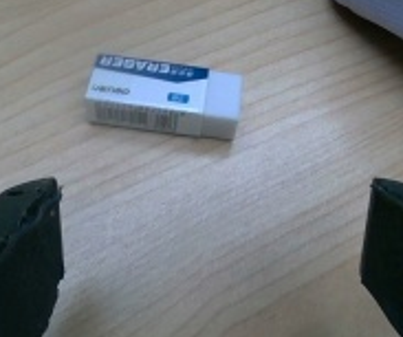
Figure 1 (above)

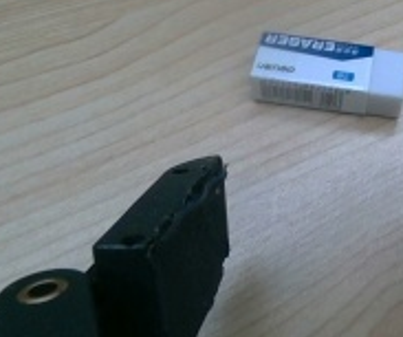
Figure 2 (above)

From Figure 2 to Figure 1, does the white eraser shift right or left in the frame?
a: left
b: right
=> a
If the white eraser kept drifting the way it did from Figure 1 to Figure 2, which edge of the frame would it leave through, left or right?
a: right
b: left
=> a
